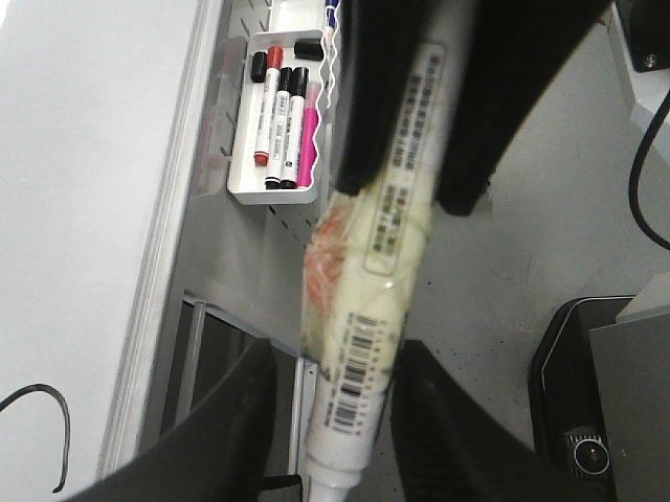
How far is the marker at (x=311, y=134) beyond where the jaws currently end, along the gripper axis?
0.406 m
Exercise: find the lateral displacement from the fingertips to the marker at (x=311, y=134).
left by 0.018 m
0.2 m forward along the gripper axis — would that still leave it short of the tray at (x=277, y=116)?
yes
Which direction, left or right, aligns the end effector with the tray at (x=277, y=116)?
left
